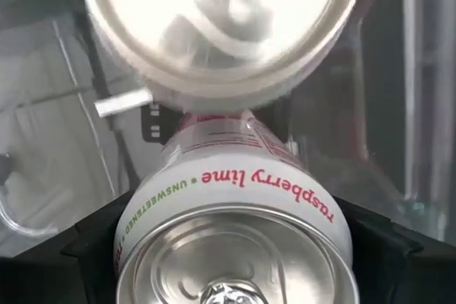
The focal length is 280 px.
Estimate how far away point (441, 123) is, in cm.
17.8
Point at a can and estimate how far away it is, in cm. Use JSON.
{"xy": [233, 229], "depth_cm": 6.6}
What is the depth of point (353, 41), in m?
0.17
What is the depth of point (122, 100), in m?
0.18
